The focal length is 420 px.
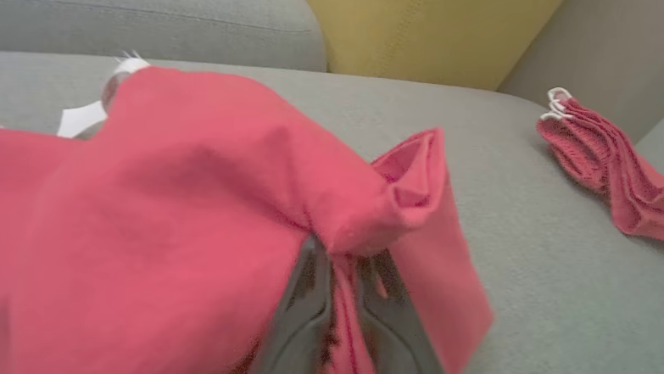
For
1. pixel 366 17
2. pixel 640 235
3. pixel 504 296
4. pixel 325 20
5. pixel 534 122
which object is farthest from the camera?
pixel 325 20

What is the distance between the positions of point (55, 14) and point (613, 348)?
507mm

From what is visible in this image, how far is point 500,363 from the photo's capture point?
196 millimetres

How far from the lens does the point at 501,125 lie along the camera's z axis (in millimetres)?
445

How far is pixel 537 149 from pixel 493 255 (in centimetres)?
21.7

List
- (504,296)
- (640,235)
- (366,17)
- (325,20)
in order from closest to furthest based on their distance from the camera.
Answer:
(504,296) → (640,235) → (366,17) → (325,20)

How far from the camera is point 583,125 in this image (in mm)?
386

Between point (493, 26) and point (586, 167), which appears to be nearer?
point (586, 167)

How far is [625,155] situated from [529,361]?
25.0cm

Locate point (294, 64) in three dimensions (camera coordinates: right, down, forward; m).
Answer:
(-0.047, -0.157, 0.539)

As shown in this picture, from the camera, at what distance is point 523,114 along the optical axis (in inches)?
20.52

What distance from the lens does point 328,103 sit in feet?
1.077

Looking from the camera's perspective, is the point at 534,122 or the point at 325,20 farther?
the point at 325,20

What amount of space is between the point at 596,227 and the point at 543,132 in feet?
0.371

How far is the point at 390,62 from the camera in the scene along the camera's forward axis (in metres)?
0.576

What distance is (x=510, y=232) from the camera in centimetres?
28.0

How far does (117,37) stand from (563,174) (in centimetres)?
45.3

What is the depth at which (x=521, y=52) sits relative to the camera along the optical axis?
0.681 m

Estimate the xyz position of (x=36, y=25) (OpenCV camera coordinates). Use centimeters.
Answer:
(-25.9, -14.2, 36.9)

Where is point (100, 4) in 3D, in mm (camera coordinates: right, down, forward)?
(-216, -170, 395)

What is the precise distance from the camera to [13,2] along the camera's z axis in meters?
0.356

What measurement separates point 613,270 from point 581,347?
10.6 cm

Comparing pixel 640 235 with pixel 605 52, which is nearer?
pixel 640 235
